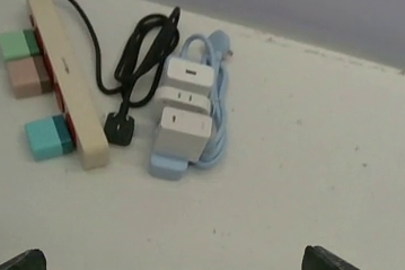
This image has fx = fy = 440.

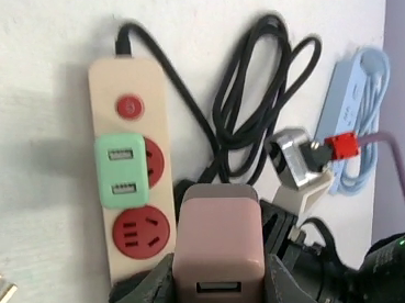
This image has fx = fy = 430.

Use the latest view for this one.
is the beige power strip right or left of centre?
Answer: left
